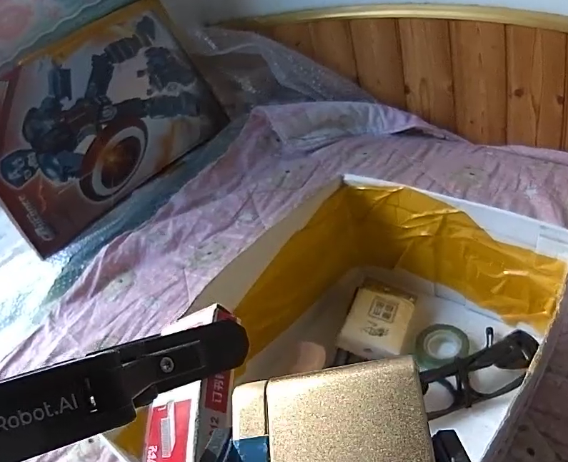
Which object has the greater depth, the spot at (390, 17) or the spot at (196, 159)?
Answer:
spot at (196, 159)
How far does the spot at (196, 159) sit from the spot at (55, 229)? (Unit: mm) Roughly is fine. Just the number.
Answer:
283
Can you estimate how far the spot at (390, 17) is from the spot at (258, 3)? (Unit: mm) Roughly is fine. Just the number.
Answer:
295
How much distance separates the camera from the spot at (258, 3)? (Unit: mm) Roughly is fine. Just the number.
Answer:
818
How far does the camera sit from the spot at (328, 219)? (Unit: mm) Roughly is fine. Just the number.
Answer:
413
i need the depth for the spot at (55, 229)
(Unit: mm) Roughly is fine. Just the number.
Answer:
696
